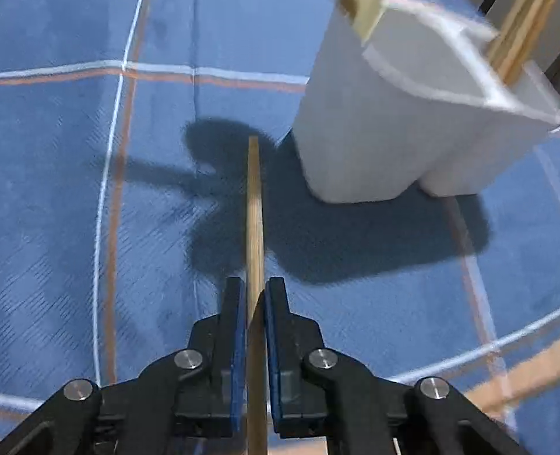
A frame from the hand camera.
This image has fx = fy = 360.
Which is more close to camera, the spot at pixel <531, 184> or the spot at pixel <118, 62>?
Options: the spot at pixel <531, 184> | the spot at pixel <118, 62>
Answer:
the spot at pixel <118, 62>
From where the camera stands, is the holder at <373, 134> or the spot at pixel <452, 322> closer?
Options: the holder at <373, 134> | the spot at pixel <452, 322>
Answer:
the holder at <373, 134>
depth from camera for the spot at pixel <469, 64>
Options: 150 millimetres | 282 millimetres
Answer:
150 millimetres
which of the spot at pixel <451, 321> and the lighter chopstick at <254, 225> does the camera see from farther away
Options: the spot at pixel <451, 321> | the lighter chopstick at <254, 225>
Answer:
the spot at pixel <451, 321>
